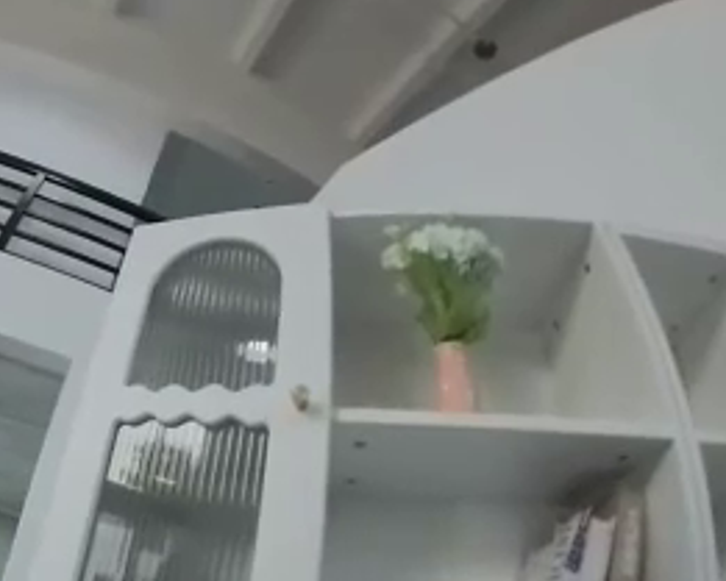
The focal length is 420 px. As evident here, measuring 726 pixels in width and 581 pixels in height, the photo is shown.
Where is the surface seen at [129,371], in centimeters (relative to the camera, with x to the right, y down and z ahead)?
(-26.9, 8.5, 44.2)

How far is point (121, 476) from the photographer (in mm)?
351

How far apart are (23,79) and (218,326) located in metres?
3.771

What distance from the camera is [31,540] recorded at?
3.440 ft

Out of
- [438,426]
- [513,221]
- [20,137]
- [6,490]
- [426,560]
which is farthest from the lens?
[6,490]

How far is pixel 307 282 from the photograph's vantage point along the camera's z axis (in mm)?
543

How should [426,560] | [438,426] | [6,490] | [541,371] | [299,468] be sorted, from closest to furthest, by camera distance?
[299,468] → [438,426] → [426,560] → [541,371] → [6,490]

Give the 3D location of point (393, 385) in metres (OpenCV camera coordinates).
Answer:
(0.055, 0.152, 0.729)

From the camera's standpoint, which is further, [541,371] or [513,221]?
[541,371]

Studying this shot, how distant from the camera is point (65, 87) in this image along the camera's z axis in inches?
118.04

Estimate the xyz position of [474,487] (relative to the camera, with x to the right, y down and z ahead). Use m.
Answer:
(0.169, 0.255, 0.579)

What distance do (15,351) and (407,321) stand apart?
1831 millimetres

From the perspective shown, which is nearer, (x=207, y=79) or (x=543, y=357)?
(x=543, y=357)

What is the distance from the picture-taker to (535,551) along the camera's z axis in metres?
0.543

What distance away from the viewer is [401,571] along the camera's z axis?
21.30 inches

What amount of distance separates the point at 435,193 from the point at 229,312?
1.432 m

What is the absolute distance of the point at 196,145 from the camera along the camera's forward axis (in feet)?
12.998

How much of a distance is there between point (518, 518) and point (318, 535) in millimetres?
397

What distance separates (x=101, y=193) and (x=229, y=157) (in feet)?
5.439

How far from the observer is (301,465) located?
382 mm

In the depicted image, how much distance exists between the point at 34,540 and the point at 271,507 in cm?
150.3

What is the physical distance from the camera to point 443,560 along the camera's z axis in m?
0.557

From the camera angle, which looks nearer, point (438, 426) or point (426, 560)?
point (438, 426)
